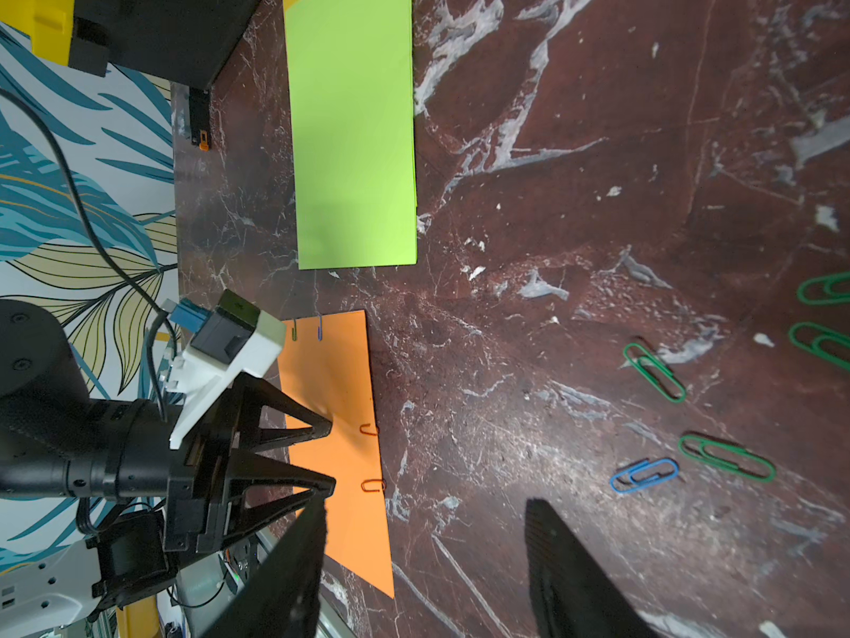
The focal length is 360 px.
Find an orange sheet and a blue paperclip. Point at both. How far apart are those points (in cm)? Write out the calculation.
Orange sheet: at (324, 368), depth ≈ 32.3 cm
Blue paperclip: at (625, 477), depth ≈ 16.2 cm
Offset in the image plane ≈ 18.2 cm
Depth offset = 32.3 - 16.2 = 16.1 cm
Straight-line distance = √(offset in the image plane² + depth offset²) = √(18.2² + 16.1²) = 24.3 cm
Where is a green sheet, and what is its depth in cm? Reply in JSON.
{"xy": [349, 38], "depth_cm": 26.5}
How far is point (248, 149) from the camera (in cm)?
39.6
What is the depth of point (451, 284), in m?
0.220
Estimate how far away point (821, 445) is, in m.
0.120
